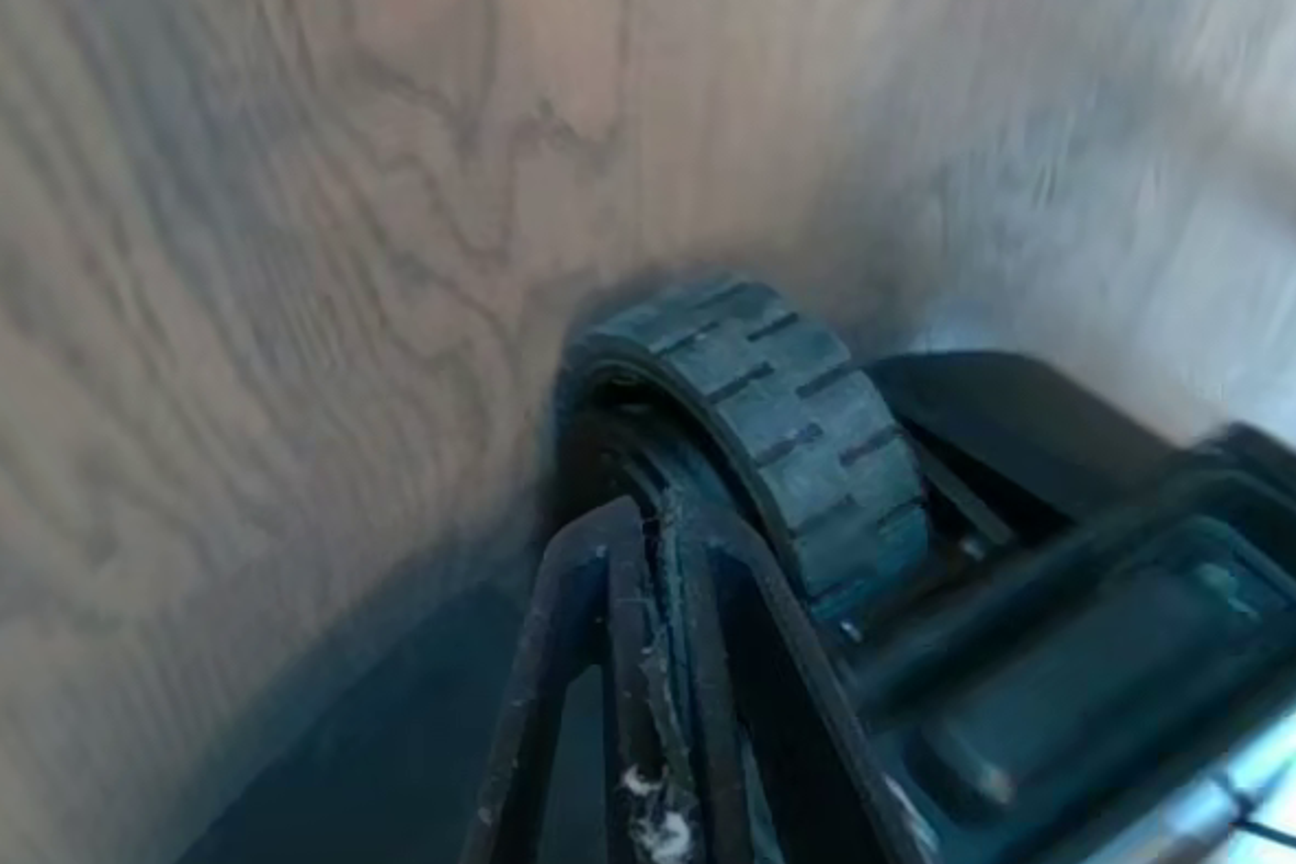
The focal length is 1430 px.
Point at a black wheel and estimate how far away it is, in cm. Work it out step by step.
Location: (715, 360)
Opposite edges: (597, 324), (927, 533)
Size in the image = sqrt((927 - 597)**2 + (533 - 324)**2) = 391 px
Real size ~ 12.3 cm
Depth = focal length * real size / size in the image = 1430 * 12.3 / 391 = 45.0 cm
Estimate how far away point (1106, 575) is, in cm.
39.5
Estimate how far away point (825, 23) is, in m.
0.461
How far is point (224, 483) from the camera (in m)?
0.447
